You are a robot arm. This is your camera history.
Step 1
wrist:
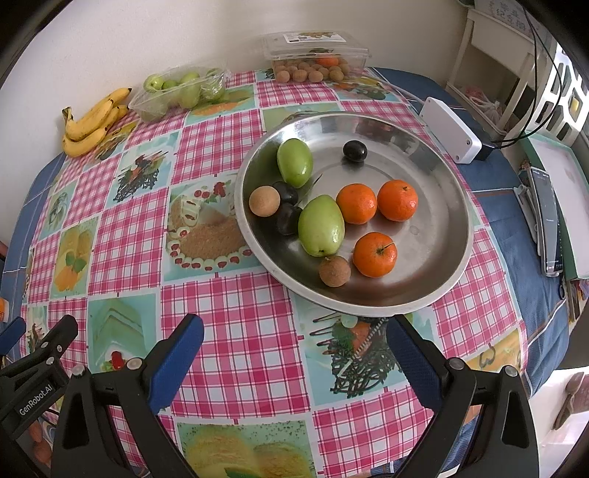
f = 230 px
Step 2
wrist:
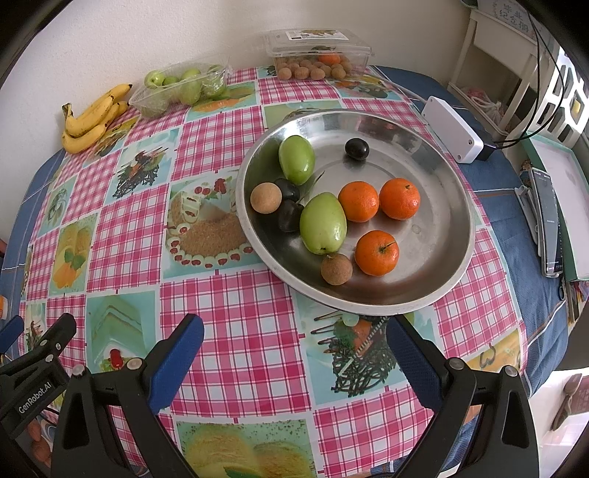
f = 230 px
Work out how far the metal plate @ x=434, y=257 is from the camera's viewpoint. From the viewpoint of this photo, the metal plate @ x=434, y=257 is 0.182 m away.
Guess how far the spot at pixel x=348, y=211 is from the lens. The depth at the spot at pixel x=348, y=211 is 0.184 m.
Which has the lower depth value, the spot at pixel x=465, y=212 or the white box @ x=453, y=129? Between the spot at pixel x=465, y=212 and the white box @ x=453, y=129, the one more in the foreground is the spot at pixel x=465, y=212.
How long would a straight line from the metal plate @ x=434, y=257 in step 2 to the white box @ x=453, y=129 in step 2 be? Measured point to point, the metal plate @ x=434, y=257 in step 2 and the white box @ x=453, y=129 in step 2 are 0.208 m apart.
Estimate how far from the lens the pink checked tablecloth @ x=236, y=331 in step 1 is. The photo places the pink checked tablecloth @ x=236, y=331 in step 1 at a depth of 0.171 m.
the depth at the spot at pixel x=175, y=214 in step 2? Measured from the camera, the spot at pixel x=175, y=214 in step 2 is 0.215 m away.
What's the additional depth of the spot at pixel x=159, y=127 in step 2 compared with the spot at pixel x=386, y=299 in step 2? The front-to-back separation from the spot at pixel x=386, y=299 in step 2 back to the spot at pixel x=159, y=127 in step 2 is 0.121 m.
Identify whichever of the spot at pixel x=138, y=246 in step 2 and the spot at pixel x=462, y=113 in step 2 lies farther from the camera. Between the spot at pixel x=138, y=246 in step 2 and the spot at pixel x=462, y=113 in step 2, the one lying at greater depth is the spot at pixel x=462, y=113 in step 2.
